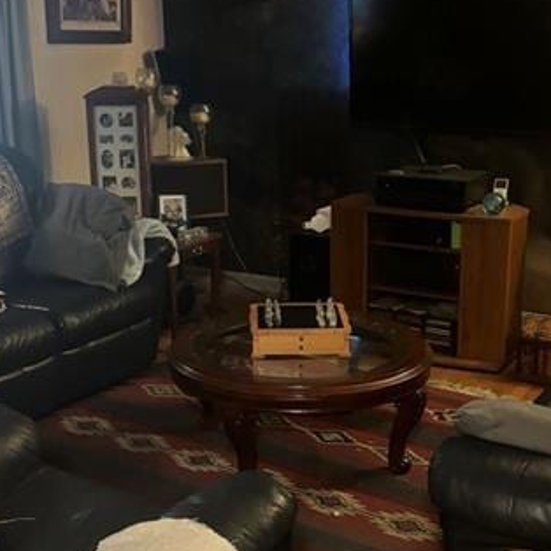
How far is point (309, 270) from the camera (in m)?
5.113
